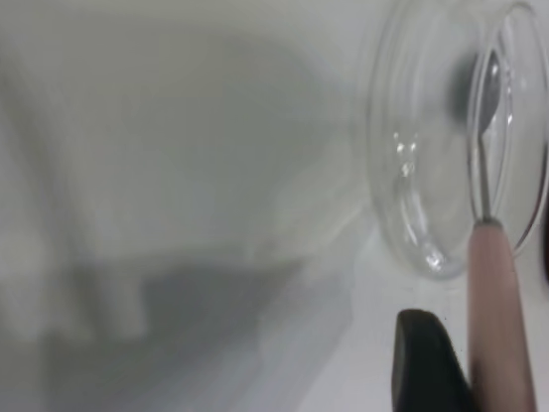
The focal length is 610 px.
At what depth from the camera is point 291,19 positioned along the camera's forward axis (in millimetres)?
131

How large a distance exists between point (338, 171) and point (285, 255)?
28mm

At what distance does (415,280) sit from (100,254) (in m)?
0.121

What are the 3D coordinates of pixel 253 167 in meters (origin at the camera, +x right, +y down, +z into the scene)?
(-0.004, -0.008, 0.126)

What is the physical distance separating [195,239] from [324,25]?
61 mm

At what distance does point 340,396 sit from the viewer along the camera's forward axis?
163mm

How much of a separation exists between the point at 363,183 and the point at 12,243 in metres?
0.097

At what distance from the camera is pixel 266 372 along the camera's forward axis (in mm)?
136

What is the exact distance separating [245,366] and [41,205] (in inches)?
2.36

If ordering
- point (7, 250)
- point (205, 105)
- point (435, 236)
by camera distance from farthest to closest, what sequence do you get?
point (435, 236)
point (205, 105)
point (7, 250)

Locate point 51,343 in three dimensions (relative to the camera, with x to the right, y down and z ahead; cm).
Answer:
(-3.4, 2.1, 9.3)

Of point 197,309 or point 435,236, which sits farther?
point 435,236

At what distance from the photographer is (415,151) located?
0.184 metres

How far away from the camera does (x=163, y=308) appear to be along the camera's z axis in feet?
0.361

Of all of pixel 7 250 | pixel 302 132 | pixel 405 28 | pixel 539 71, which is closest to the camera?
pixel 7 250

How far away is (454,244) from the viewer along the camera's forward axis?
8.48 inches

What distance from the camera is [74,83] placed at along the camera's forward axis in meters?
0.092

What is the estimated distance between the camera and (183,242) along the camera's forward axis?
112mm

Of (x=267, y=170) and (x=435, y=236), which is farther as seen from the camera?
(x=435, y=236)

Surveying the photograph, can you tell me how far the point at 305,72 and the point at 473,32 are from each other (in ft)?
0.330

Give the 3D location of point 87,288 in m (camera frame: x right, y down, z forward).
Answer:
(-0.029, 0.013, 0.097)

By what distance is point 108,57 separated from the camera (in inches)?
3.81

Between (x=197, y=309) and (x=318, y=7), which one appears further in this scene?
(x=318, y=7)
